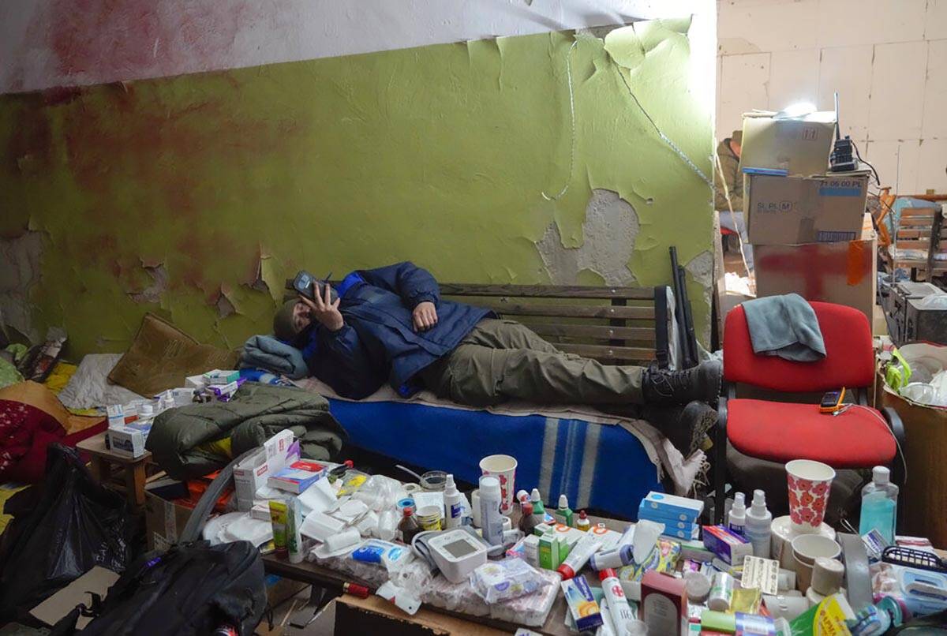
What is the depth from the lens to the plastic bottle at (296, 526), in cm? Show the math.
Edges: (294, 497), (296, 563)
Physical size across the view ≈ 16.5 cm
Size in pixels = √((296 - 294)² + (563 - 497)²) = 66 px
Focal length ≈ 620 px
Depth = focal length × physical size / size in pixels = 620 × 16.5 / 66 = 155.0 cm
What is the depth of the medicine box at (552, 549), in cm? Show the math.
Edges: (553, 534), (553, 570)
Physical size across the view ≈ 8.3 cm
Size in pixels = 570 - 534 = 36 px
Depth = focal length × physical size / size in pixels = 620 × 8.3 / 36 = 142.9 cm
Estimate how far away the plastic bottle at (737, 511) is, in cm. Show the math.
Edges: (740, 492), (736, 533)
Physical size across the view ≈ 9.3 cm
Size in pixels = √((740 - 736)² + (533 - 492)²) = 41 px
Depth = focal length × physical size / size in pixels = 620 × 9.3 / 41 = 140.6 cm
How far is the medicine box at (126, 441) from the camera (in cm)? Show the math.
Edges: (105, 435), (148, 435)
Physical size across the view ≈ 16.3 cm
Size in pixels = 148 - 105 = 43 px
Depth = focal length × physical size / size in pixels = 620 × 16.3 / 43 = 235.0 cm
